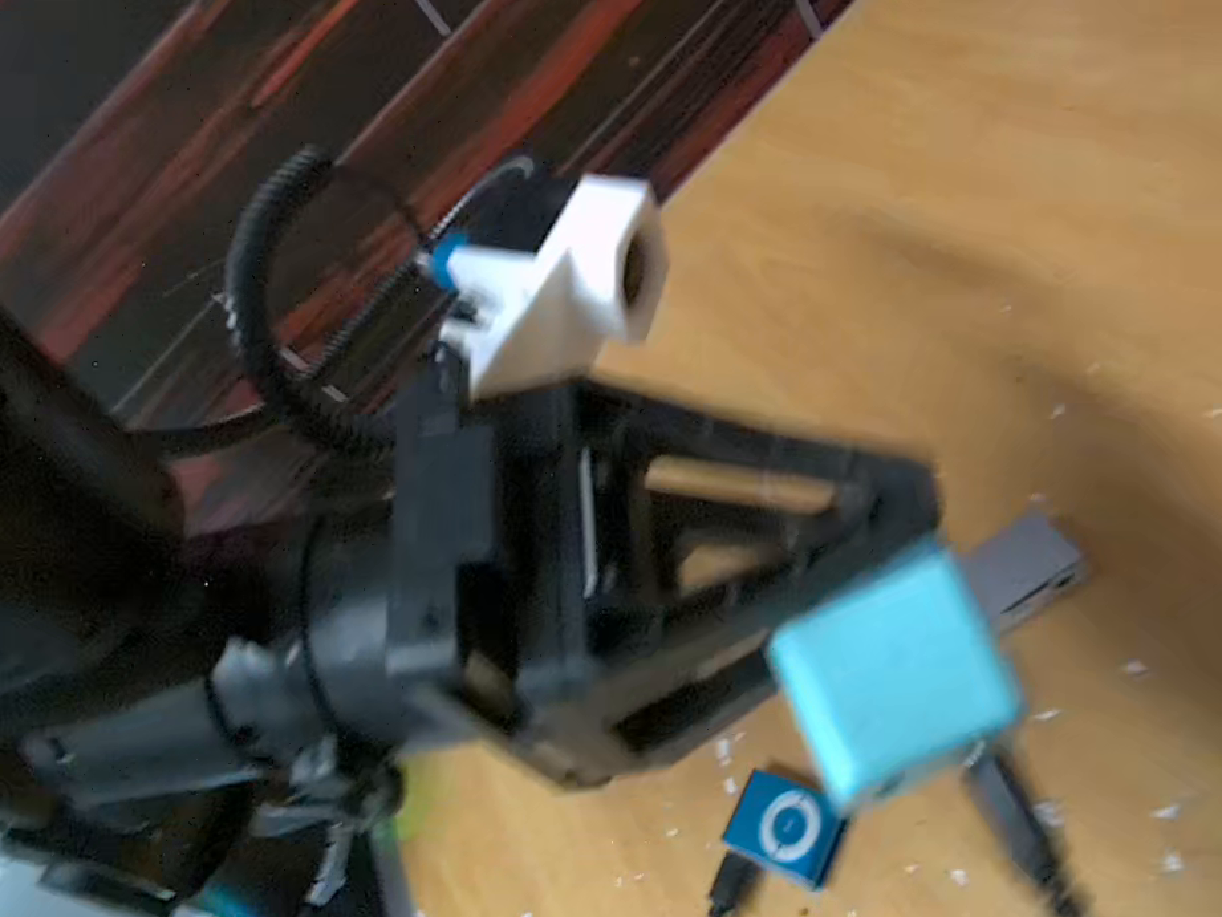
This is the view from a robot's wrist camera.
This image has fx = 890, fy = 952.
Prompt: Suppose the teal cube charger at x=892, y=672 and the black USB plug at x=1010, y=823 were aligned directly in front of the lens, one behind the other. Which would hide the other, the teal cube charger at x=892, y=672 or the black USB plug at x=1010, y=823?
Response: the teal cube charger

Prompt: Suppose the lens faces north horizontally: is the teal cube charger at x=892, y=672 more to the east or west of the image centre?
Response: east

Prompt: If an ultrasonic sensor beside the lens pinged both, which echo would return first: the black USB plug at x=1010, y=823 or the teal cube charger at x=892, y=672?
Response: the teal cube charger

